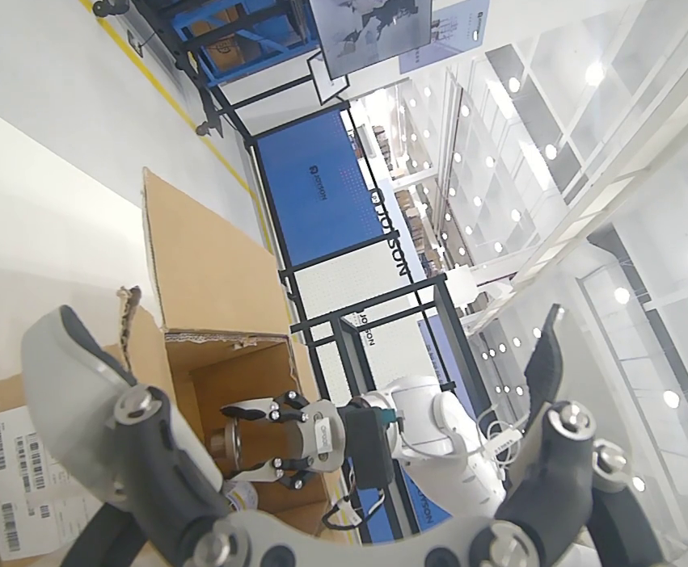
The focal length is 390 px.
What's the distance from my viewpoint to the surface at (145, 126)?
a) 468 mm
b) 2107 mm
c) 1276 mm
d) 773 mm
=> b
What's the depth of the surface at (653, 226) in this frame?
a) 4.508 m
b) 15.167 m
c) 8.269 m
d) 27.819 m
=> a
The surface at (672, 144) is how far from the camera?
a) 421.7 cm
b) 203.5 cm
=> a
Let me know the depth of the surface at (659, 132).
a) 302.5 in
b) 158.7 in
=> b
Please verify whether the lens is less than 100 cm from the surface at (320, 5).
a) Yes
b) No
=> b
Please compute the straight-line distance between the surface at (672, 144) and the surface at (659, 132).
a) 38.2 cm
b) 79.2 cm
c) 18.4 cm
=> a
